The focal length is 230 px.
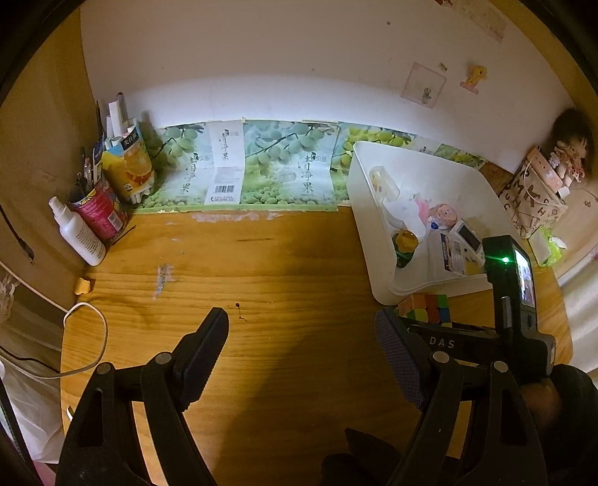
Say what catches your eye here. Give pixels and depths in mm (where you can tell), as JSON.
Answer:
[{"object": "white cable", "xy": [106, 328]}, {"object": "white spray bottle", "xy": [80, 232]}, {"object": "orange carton", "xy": [129, 168], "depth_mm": 264}, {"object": "doll", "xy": [572, 150]}, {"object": "cube", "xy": [426, 307], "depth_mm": 223}, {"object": "bin", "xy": [364, 209], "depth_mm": 295}]

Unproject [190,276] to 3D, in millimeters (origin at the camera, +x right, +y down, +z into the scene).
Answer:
(-141, 34, 272)

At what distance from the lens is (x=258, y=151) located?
369mm

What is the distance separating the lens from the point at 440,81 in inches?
9.69

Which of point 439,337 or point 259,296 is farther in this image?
point 259,296

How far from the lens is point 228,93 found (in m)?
0.270

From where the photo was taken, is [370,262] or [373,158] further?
[373,158]

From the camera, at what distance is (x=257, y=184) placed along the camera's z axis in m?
0.370

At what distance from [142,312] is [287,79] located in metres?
0.373

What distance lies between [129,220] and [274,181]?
26.3cm

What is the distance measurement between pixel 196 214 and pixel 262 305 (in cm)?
17.7

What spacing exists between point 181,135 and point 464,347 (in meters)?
0.454

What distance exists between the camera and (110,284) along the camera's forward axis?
0.246 m

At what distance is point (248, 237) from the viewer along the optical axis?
31.3 cm

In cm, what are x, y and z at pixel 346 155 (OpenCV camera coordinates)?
(8.5, -17.1, 38.6)

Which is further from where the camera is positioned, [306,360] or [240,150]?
[240,150]

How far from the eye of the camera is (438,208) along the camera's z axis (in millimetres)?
371

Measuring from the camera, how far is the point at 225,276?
27.9 cm
